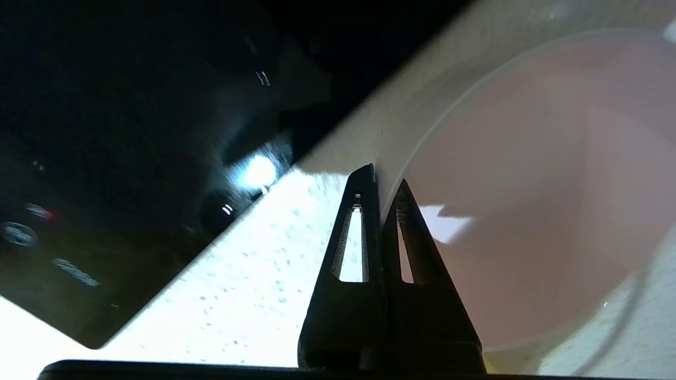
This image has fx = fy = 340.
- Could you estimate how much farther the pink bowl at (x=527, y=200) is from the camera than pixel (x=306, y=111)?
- 1in.
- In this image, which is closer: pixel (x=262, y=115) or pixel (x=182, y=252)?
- Pixel (x=262, y=115).
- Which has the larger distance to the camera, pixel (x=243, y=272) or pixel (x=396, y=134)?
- Pixel (x=243, y=272).
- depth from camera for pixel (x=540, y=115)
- 6in.
